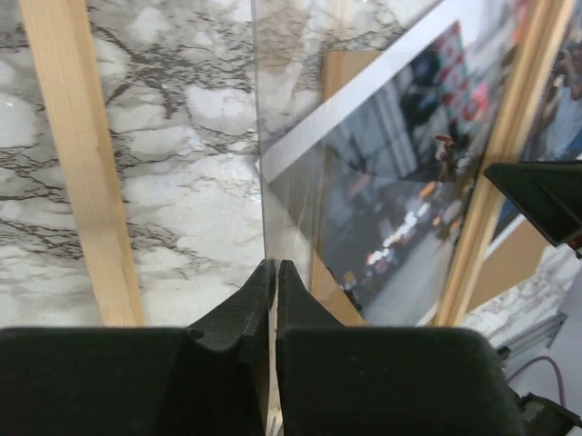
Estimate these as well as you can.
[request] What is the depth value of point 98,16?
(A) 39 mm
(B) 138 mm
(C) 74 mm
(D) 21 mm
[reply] B
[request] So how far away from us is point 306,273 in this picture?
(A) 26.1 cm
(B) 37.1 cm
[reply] A
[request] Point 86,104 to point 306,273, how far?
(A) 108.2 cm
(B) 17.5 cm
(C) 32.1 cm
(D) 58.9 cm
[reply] B
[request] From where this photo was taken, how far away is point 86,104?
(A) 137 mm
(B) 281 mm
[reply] A
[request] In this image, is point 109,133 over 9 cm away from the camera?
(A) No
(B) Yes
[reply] B
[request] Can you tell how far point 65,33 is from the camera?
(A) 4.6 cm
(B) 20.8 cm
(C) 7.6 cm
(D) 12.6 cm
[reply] D
